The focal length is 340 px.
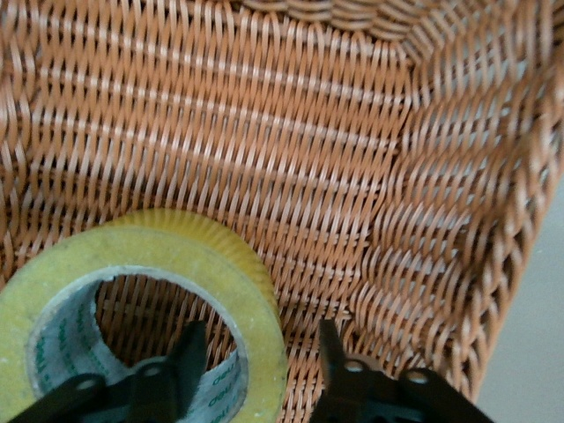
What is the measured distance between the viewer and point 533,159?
110 mm

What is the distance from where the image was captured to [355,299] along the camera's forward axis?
0.596 feet

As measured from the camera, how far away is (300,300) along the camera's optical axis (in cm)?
18.4

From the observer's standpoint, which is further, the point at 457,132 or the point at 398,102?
the point at 398,102

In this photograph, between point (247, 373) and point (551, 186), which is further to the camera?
point (247, 373)

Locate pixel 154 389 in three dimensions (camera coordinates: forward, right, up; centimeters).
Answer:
(10.3, -3.9, -5.4)

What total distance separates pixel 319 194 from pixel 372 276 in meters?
0.05

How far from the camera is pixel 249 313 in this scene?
133 millimetres

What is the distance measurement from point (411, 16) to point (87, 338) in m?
0.22

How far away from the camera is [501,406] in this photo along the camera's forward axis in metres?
0.21

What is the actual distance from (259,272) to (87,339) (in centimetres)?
9.7

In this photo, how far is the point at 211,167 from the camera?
17.0 centimetres

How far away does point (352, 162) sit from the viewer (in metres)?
0.17

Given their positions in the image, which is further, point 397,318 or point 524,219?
point 397,318

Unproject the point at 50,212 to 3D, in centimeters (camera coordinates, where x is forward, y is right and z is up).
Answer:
(16.7, -11.5, 0.0)

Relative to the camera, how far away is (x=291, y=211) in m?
0.18

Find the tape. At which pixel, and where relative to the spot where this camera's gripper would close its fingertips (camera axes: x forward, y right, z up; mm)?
[141, 263], offset (-37, -43, 41)

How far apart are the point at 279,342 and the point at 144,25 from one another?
0.15 m
